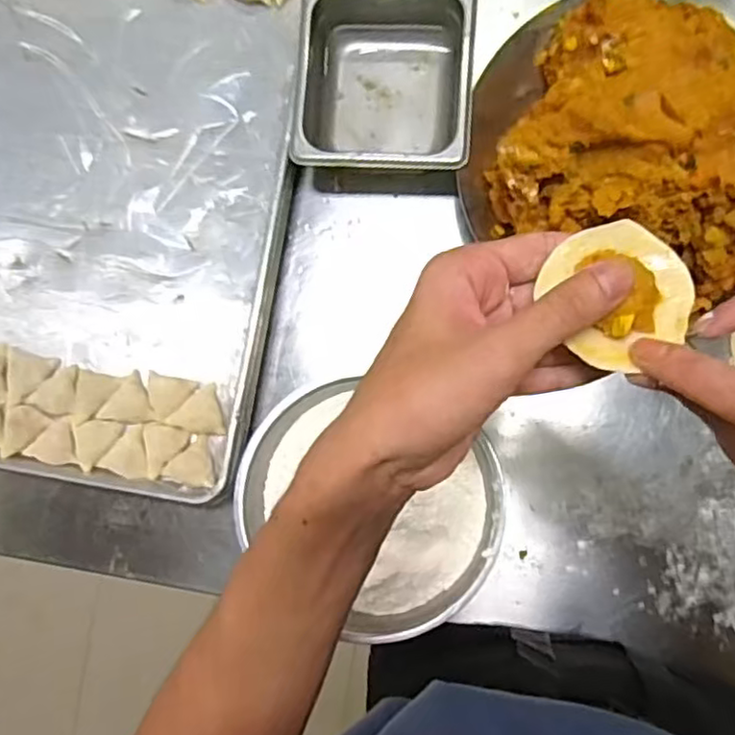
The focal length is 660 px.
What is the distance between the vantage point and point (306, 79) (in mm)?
642

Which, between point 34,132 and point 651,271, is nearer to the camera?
point 651,271

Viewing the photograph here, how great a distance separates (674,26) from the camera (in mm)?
515

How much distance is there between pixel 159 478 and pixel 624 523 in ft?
1.47

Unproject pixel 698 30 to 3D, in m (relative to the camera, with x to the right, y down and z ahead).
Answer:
(0.243, -0.245, 0.506)

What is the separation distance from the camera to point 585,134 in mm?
527

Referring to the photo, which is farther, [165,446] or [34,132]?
[34,132]

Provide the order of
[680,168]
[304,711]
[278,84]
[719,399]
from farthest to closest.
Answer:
1. [278,84]
2. [680,168]
3. [304,711]
4. [719,399]

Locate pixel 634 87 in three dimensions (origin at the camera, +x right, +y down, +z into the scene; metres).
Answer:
(0.203, -0.210, 0.521)

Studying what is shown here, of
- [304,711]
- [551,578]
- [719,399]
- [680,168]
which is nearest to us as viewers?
[719,399]

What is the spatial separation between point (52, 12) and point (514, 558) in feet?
2.42

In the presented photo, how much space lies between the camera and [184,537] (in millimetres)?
669

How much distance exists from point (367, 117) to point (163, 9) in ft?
0.78

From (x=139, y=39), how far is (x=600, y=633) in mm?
749

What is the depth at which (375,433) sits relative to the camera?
0.890 ft

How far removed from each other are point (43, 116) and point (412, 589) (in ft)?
1.99

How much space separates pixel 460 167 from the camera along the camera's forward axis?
0.61 metres

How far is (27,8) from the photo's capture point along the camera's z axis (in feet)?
2.40

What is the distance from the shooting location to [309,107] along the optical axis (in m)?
0.65

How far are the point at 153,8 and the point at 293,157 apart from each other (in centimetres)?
24.5

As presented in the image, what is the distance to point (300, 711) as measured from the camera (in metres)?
0.35

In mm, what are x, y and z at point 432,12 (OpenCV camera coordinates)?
(63, -336, 663)
